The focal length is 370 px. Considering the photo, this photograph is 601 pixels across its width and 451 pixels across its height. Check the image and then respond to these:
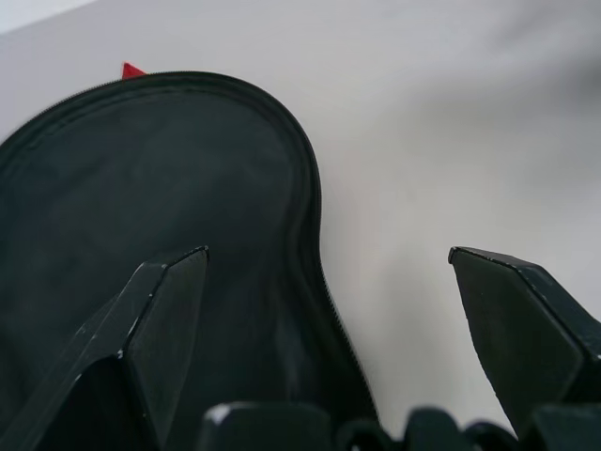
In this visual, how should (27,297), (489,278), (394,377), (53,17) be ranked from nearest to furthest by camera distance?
(489,278) < (394,377) < (27,297) < (53,17)

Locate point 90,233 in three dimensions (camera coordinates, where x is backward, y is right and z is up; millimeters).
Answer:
(-176, -100, -3)

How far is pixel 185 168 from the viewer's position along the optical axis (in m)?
0.194

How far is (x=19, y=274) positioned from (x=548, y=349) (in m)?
0.192

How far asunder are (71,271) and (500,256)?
0.543 ft

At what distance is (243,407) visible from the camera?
5.3cm

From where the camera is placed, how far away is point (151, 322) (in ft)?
0.212

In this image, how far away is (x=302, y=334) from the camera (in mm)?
130

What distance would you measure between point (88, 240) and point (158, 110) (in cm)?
8.7

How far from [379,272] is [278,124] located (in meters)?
0.102

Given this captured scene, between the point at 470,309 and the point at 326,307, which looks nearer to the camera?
the point at 470,309

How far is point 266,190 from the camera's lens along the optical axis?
0.581ft

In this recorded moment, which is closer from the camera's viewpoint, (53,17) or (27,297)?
(27,297)

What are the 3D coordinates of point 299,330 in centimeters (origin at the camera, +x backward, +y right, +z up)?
(-13.1, 0.0, -3.6)

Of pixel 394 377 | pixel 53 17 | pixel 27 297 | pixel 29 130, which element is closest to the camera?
pixel 394 377

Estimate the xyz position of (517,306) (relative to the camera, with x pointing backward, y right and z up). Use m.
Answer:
(-0.073, 0.044, -0.016)

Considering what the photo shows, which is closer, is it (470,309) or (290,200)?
(470,309)

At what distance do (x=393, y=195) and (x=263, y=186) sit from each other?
63 mm

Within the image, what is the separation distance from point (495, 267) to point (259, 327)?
82 mm

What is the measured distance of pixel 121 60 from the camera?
0.946ft

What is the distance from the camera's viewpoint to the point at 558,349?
0.063 metres

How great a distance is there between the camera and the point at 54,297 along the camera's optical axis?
0.154m

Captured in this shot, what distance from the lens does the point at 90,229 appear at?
17.8 centimetres
